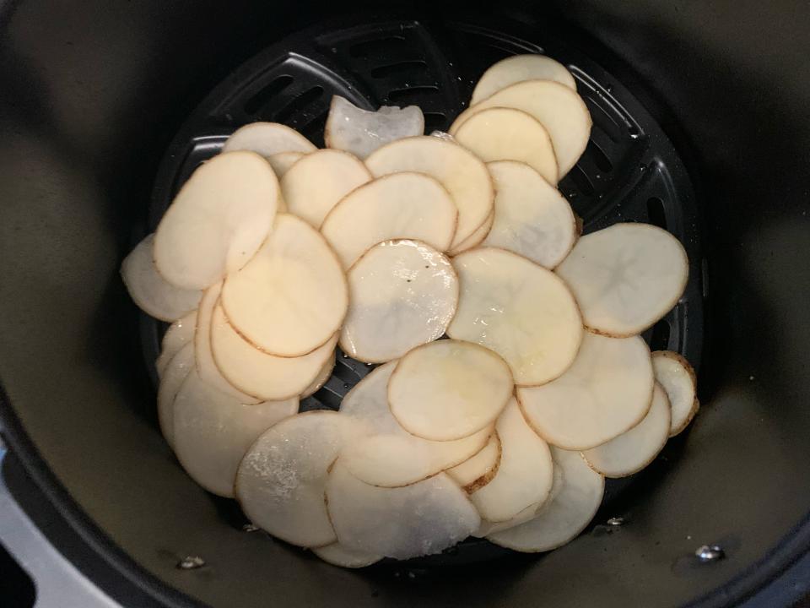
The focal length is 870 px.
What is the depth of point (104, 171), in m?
0.35
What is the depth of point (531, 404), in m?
0.33
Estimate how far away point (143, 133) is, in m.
0.37
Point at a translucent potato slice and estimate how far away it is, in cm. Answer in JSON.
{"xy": [288, 291], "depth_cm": 33.3}
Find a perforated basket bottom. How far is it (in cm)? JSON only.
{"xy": [445, 92], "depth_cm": 38.8}
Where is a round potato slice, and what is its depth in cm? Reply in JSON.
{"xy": [399, 514], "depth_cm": 32.3}
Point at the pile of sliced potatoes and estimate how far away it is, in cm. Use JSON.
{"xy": [391, 308], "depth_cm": 33.9}
